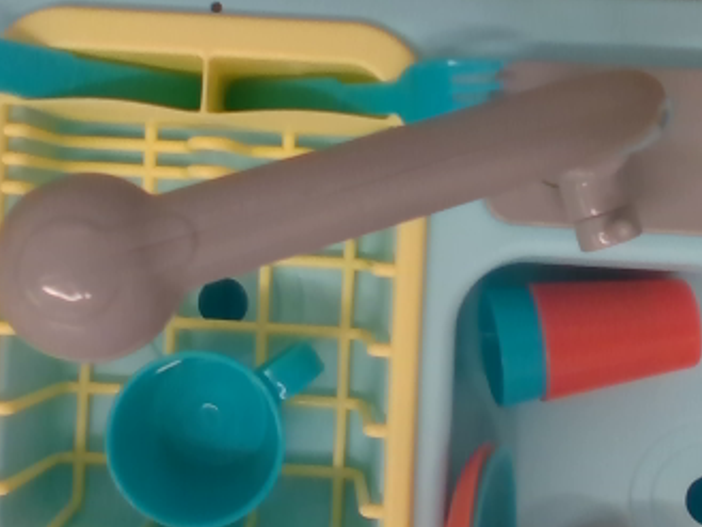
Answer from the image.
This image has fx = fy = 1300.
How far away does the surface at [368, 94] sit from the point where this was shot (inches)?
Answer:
The depth is 15.9 in.
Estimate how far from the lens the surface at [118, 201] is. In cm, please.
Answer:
Its depth is about 21.2 cm.
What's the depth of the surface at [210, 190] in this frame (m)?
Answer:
Roughly 0.221 m.
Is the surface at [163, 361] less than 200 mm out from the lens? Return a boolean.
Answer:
False
